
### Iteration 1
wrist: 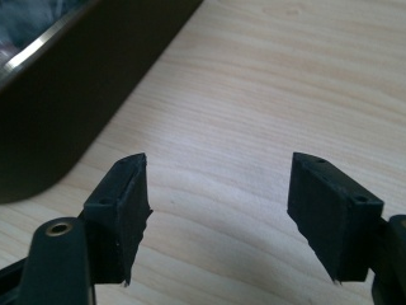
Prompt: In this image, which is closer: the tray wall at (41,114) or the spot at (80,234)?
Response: The spot at (80,234)

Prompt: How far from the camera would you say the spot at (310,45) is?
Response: Approximately 20 centimeters


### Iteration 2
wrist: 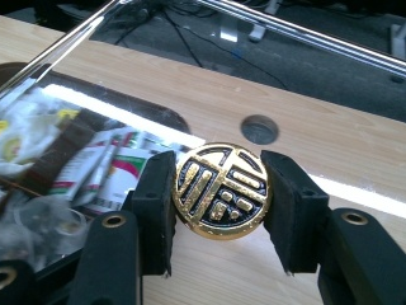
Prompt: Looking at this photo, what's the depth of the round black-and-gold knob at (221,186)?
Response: Approximately 9 centimeters

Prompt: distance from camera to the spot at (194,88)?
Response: Approximately 39 centimeters


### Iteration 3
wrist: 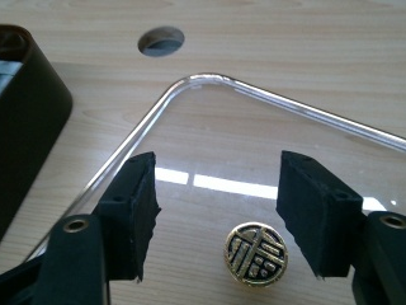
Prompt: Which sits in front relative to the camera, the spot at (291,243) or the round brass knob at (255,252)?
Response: The round brass knob at (255,252)


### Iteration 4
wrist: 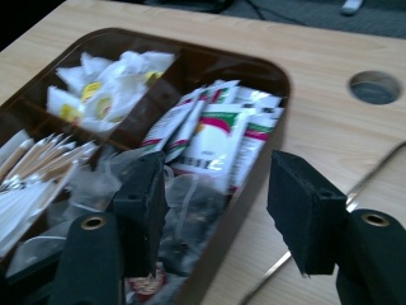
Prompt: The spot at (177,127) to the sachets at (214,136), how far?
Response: Approximately 3 centimeters

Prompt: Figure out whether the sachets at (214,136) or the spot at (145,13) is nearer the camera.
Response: The sachets at (214,136)

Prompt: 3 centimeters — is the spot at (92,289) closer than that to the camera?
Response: No


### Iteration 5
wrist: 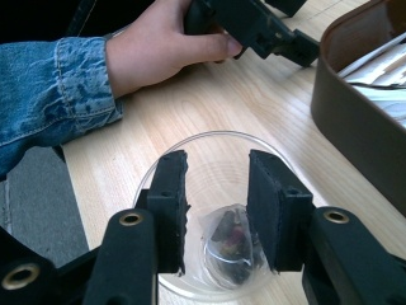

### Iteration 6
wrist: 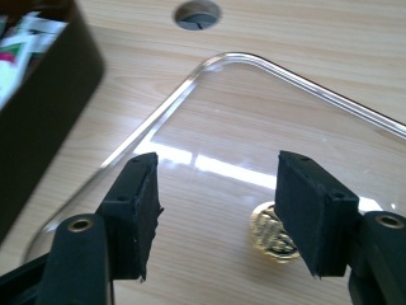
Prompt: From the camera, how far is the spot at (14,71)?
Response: Approximately 19 centimeters

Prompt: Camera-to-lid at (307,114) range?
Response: Approximately 22 centimeters

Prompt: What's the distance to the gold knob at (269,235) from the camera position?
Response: Approximately 16 centimeters

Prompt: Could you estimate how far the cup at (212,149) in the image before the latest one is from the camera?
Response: Approximately 24 centimeters

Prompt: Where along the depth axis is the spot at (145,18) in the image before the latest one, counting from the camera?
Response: Approximately 24 centimeters

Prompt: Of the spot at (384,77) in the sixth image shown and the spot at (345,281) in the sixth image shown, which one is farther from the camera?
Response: The spot at (384,77) in the sixth image shown

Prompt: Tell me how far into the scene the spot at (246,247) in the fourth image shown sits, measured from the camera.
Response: Approximately 22 centimeters

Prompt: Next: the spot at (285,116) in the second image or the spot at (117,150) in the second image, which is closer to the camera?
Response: The spot at (117,150) in the second image

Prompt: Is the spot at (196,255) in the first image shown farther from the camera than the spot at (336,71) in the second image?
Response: No

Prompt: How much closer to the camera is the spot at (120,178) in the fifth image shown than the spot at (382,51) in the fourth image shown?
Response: 7 centimeters

